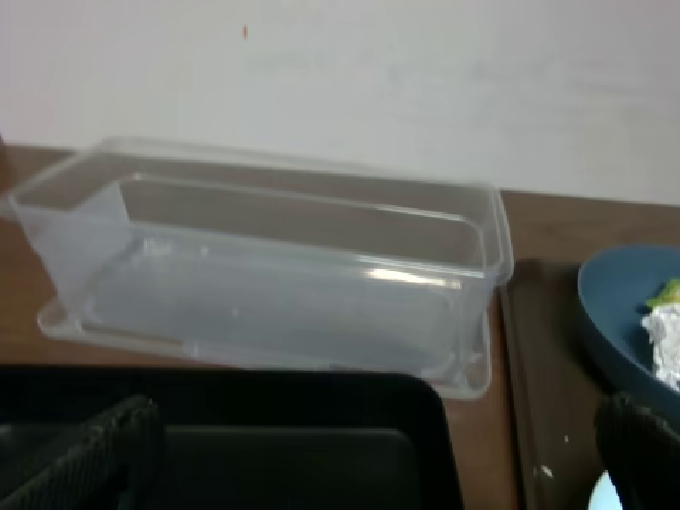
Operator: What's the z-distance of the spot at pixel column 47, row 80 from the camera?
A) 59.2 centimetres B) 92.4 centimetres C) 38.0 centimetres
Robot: A)
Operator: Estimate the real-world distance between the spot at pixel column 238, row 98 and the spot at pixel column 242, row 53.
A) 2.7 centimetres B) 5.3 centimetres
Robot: B)
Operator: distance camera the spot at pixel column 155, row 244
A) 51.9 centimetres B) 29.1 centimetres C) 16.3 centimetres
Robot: B)
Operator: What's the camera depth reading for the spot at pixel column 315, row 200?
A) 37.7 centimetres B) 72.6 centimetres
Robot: A)
